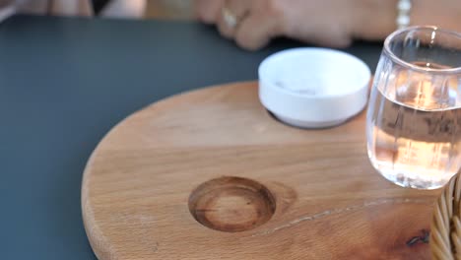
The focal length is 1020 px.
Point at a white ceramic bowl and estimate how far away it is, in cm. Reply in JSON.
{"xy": [313, 86], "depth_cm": 80.1}
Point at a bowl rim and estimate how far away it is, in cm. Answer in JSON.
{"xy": [309, 51], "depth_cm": 80.6}
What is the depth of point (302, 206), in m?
0.679
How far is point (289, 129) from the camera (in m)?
0.753
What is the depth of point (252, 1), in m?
0.892
